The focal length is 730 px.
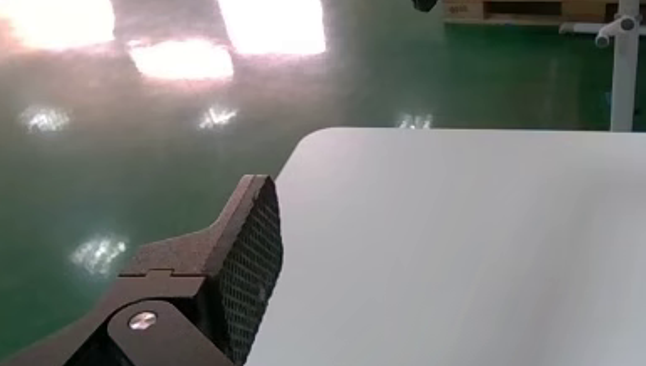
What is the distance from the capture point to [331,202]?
0.863 metres

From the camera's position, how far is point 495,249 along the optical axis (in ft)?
2.521

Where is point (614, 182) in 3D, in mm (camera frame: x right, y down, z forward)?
(356, 0, 848)

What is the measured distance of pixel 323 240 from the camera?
80.7cm

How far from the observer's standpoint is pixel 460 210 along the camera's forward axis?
826 millimetres

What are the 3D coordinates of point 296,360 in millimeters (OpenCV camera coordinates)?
(-21, 158, 674)

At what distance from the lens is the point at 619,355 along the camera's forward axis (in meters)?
0.636

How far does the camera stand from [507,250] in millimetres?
766

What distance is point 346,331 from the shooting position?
0.695 meters

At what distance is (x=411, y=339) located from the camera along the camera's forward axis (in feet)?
2.231

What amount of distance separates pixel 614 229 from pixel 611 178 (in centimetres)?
10.0

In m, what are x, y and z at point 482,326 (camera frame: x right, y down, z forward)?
(0.152, 0.136, 0.683)

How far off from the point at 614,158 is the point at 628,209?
0.351ft

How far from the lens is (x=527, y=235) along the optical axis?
78.3 centimetres
